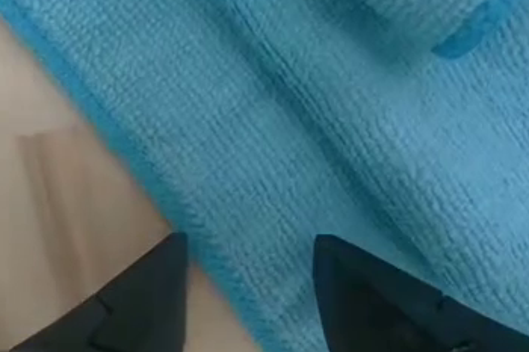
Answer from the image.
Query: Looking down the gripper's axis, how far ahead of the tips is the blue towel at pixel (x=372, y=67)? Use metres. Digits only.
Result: 0.006
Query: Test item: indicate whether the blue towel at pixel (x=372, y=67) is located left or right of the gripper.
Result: right
